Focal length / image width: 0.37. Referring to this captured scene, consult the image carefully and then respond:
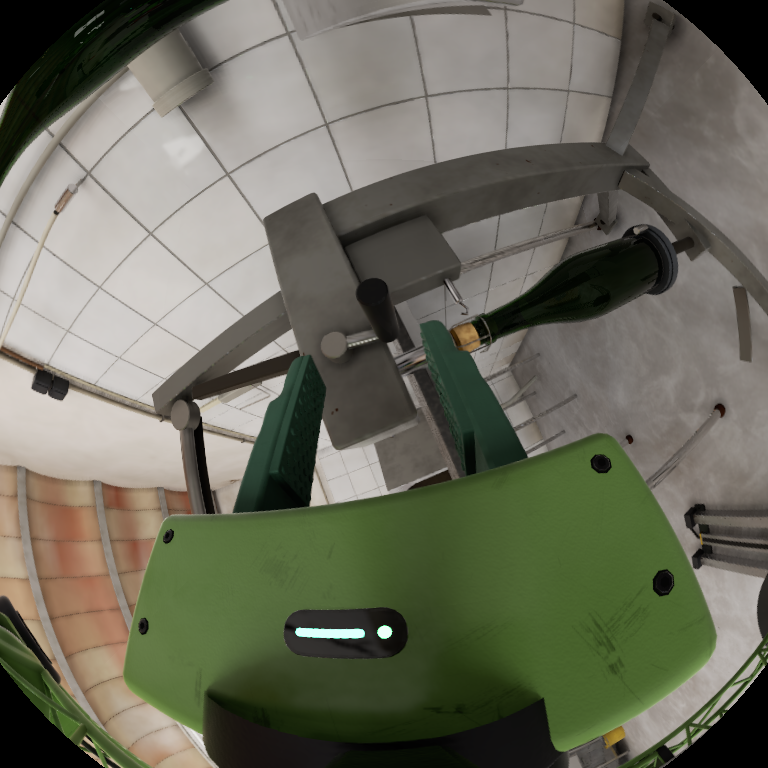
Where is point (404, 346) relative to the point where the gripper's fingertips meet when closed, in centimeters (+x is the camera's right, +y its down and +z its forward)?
(5.3, -6.6, 48.9)

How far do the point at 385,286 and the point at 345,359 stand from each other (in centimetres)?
9.3

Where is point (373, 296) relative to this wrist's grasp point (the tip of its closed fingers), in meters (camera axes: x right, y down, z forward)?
(0.001, -0.033, 0.018)

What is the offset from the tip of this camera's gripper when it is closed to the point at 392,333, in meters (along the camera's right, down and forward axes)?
(0.014, -0.020, 0.068)

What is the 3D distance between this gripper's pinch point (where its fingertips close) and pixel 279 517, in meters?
0.106

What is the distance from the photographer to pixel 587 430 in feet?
4.590

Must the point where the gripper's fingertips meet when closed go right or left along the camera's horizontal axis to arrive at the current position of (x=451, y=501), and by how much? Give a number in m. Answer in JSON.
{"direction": "right", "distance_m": 0.019}

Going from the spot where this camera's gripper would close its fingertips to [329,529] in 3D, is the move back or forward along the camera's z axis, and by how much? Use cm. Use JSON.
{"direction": "back", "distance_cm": 10.0}

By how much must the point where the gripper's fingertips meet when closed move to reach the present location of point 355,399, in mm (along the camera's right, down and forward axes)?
(-17, 31, 98)

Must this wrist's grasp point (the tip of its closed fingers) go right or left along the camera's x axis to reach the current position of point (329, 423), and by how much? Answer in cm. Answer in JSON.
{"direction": "left", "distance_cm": 4.0}

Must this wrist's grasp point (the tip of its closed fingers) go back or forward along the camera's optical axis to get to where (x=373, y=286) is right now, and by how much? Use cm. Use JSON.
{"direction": "forward", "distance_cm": 1.9}

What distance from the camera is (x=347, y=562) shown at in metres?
0.039

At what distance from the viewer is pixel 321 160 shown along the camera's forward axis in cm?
43.8

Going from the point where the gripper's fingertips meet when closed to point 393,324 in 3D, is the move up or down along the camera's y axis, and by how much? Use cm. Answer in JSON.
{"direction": "up", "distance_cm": 2.5}

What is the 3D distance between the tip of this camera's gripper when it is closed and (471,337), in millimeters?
168

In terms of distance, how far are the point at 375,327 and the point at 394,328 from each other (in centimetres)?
1.7

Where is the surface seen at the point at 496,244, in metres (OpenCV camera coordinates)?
(0.389, -0.482, 0.857)

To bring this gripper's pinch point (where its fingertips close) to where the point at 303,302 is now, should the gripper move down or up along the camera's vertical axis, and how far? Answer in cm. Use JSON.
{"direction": "up", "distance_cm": 6.3}

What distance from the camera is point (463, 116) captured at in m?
0.409

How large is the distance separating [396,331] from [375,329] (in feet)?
0.067
